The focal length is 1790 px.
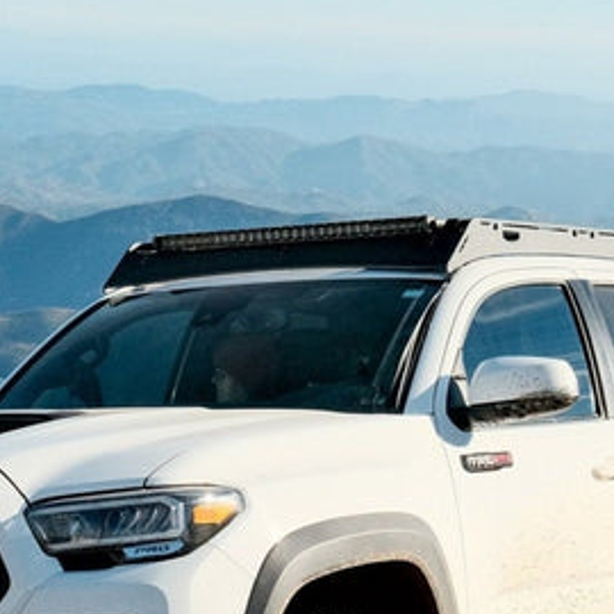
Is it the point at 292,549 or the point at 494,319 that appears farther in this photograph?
the point at 494,319

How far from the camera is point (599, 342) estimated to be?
6099 millimetres

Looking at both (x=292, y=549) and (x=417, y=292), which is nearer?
(x=292, y=549)

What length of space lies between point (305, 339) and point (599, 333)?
1.09 m

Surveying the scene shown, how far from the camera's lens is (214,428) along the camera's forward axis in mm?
4710

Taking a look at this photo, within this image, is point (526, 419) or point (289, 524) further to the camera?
point (526, 419)

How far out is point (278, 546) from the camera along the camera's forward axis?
4411mm

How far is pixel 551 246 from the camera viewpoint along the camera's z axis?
244 inches

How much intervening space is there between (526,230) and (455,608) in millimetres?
1589

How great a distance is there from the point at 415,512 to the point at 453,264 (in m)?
1.07

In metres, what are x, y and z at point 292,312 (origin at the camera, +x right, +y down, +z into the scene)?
(-0.05, 0.02, 5.81)

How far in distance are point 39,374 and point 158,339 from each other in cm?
45

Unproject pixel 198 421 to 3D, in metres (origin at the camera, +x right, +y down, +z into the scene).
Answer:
(-0.30, 0.31, 4.89)

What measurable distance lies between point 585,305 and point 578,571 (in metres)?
1.03

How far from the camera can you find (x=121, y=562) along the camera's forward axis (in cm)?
423

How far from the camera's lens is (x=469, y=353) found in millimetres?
5589

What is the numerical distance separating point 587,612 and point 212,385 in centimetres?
138

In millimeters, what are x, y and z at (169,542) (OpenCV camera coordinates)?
(-327, 560, 4239)

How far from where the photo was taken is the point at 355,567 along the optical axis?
4807 millimetres

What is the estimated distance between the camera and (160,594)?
4137 millimetres

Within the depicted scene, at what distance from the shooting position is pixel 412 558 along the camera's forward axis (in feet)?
15.7
